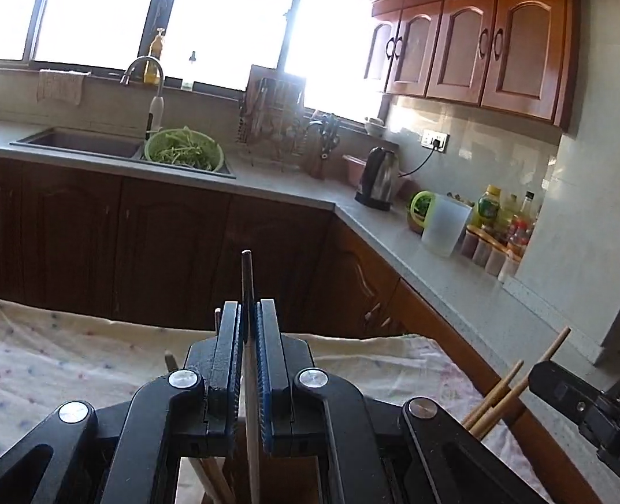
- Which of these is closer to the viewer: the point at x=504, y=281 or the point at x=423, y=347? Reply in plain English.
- The point at x=423, y=347 sits closer.
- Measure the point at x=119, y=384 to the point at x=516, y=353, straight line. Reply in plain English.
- Around 65.6 cm, point to point.
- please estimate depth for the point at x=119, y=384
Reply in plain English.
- Depth: 34.2 cm.
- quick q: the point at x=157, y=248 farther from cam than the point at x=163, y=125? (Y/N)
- N
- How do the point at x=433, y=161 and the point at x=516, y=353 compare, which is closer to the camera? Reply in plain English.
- The point at x=516, y=353 sits closer.
